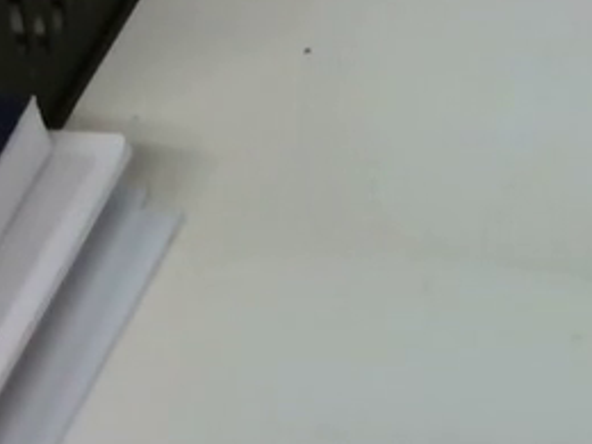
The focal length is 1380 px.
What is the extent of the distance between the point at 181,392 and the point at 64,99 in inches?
5.53

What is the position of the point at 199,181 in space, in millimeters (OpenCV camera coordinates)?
(-32, -13, 474)

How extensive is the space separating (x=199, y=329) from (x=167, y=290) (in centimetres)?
2.1

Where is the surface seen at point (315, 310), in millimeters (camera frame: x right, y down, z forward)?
(6, 27, 425)

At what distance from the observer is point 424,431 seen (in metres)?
0.387

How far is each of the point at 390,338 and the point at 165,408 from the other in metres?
0.069

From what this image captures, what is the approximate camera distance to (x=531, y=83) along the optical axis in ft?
1.577

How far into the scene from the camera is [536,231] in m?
0.433

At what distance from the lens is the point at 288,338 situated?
0.419m

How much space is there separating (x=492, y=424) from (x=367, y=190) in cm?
10.4

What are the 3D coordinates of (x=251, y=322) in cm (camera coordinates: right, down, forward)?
(-1.4, 3.1, 42.6)

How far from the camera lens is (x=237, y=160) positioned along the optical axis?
1.567 feet

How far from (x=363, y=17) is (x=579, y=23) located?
80mm

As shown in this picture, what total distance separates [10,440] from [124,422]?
3.2 cm

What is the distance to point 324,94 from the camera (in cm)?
49.4

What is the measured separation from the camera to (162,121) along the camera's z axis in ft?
1.631

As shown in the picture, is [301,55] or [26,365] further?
[301,55]

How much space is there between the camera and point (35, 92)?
1.594 ft

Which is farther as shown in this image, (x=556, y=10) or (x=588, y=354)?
(x=556, y=10)

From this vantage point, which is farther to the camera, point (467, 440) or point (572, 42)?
point (572, 42)

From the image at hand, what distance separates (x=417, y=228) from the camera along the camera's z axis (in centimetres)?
44.1
